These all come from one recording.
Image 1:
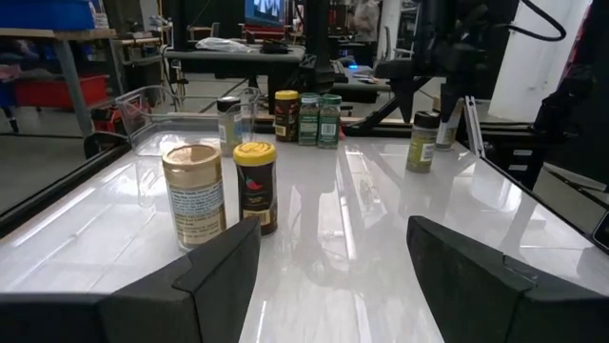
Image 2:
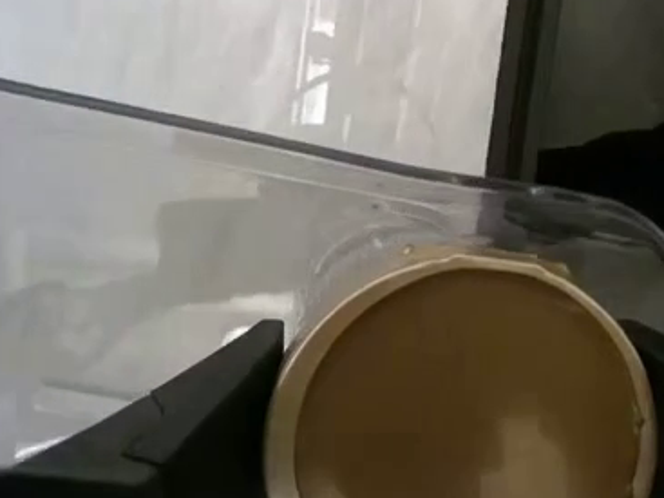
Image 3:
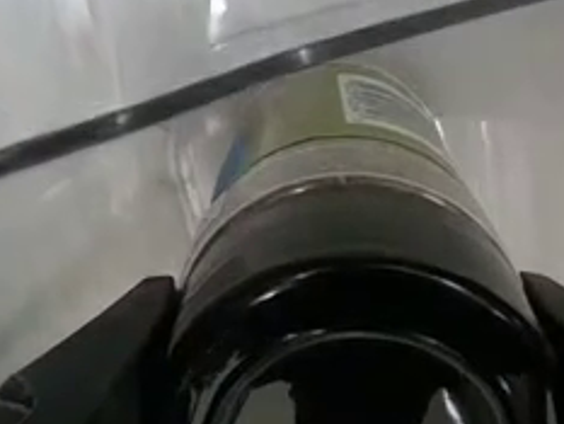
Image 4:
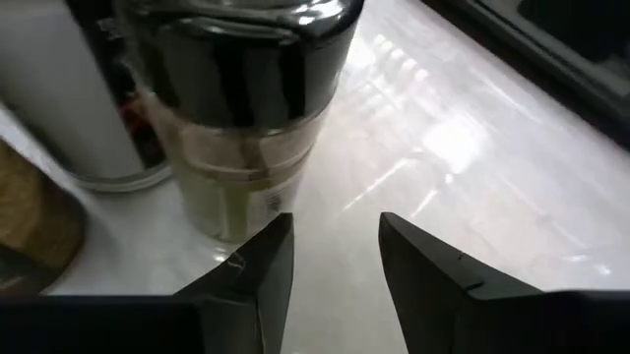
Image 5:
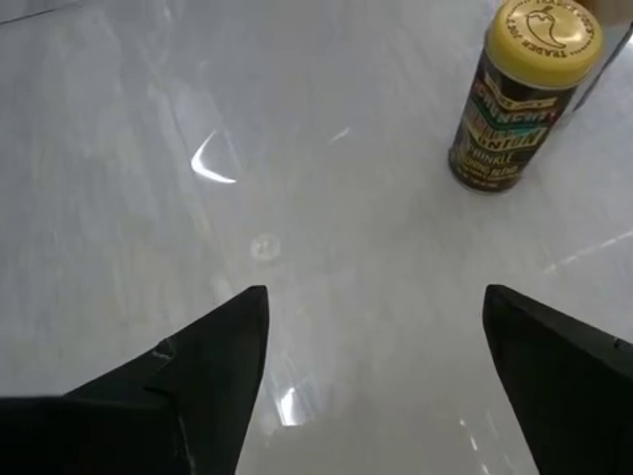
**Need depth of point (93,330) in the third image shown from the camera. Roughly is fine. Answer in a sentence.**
Along the camera's viewing axis, point (93,330) in the third image shown is 0.09 meters out.

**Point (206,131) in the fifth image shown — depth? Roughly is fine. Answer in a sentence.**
The distance between the lens and point (206,131) in the fifth image shown is 0.31 meters.

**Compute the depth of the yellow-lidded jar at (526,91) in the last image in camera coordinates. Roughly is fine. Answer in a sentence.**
The photo places the yellow-lidded jar at (526,91) in the last image at a depth of 0.18 meters.

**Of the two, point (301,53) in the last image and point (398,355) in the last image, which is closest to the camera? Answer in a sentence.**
Of point (398,355) in the last image and point (301,53) in the last image, the one nearer the lens is point (398,355) in the last image.

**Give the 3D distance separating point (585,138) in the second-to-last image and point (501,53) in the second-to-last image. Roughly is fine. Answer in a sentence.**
Measured point to point, point (585,138) in the second-to-last image and point (501,53) in the second-to-last image are 0.08 meters apart.

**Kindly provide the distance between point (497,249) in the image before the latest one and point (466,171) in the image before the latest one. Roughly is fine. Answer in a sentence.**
Going straight from point (497,249) in the image before the latest one to point (466,171) in the image before the latest one covers 0.05 meters.

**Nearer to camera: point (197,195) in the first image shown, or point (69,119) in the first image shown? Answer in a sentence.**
Between point (197,195) in the first image shown and point (69,119) in the first image shown, the one that comes first in depth is point (197,195) in the first image shown.

